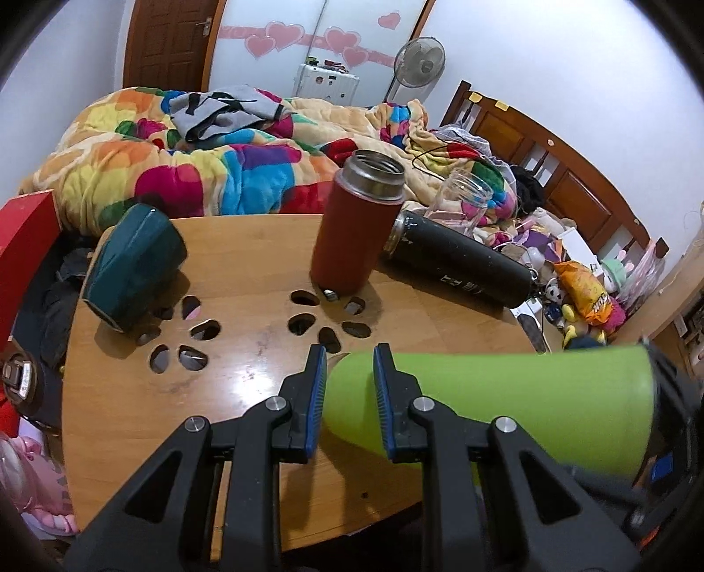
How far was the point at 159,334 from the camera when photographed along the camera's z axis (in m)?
0.177

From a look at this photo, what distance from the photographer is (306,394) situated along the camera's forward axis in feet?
0.284

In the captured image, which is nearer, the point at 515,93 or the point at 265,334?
the point at 265,334

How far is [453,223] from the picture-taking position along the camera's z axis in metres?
0.327

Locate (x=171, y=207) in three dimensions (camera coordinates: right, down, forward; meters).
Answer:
(-0.309, -0.131, 0.374)

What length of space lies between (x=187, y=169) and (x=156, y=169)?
0.059 m

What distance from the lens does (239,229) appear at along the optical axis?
0.286 metres

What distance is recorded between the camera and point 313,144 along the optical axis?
0.665 m

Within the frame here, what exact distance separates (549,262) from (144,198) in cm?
110.2

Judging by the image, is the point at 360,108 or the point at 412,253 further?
the point at 360,108

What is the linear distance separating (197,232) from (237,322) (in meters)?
0.131

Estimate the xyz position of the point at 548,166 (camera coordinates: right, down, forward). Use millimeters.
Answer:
(961, -578, 978)

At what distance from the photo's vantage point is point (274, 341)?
0.209 metres

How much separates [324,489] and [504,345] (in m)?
0.261

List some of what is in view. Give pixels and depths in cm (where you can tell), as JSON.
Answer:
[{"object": "round wooden table", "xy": [247, 370], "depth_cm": 18.5}, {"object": "dark green mug", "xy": [132, 268], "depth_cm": 14.7}, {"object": "black bottle", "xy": [458, 268], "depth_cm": 28.8}, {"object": "glass jar", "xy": [462, 202]}, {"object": "lime-green cup", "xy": [506, 396], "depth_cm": 8.5}, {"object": "colourful quilt", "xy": [198, 167], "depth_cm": 39.5}]

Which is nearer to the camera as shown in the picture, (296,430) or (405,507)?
(296,430)

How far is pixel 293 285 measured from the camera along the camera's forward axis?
256 mm

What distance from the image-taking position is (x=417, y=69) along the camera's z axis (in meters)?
1.321
